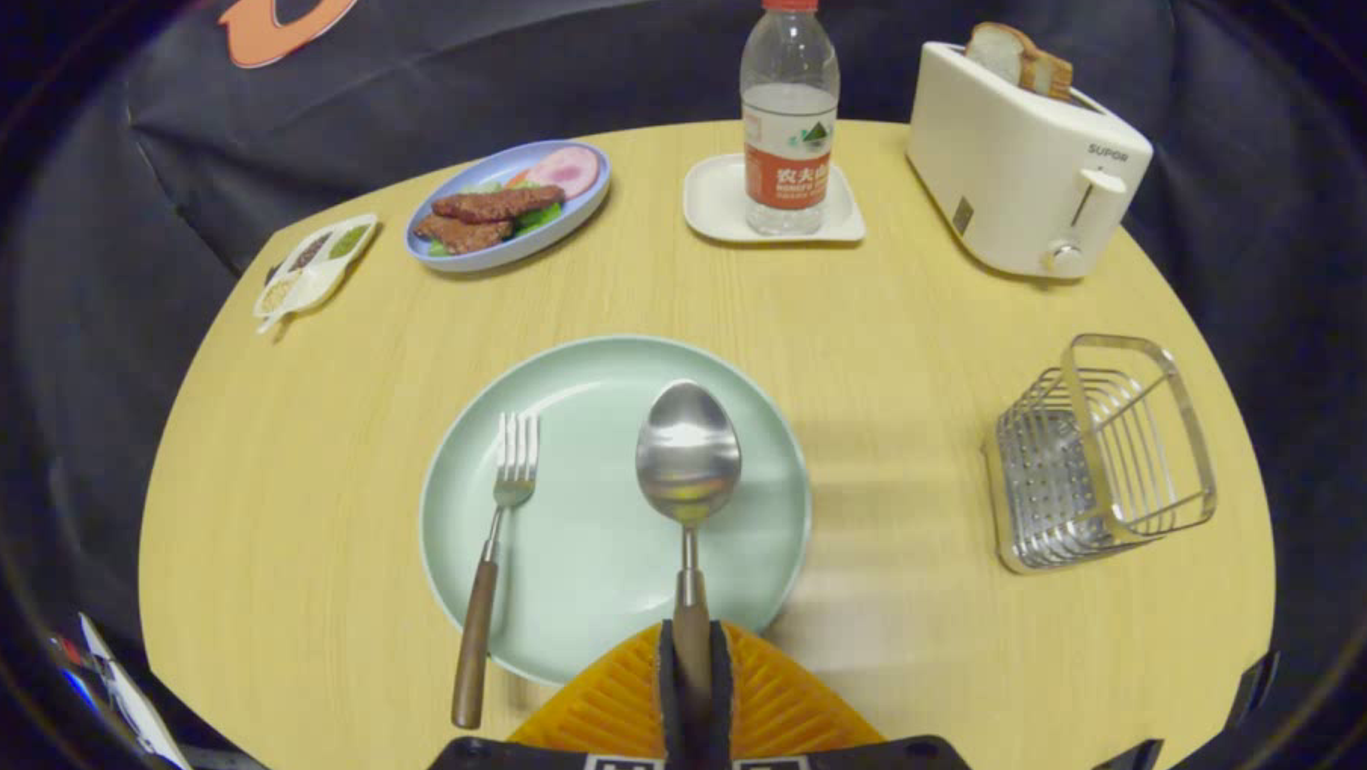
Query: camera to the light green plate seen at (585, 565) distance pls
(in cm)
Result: 23.7
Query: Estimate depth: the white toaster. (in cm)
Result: 22.2
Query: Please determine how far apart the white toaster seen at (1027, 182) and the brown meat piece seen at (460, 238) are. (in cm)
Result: 43.4
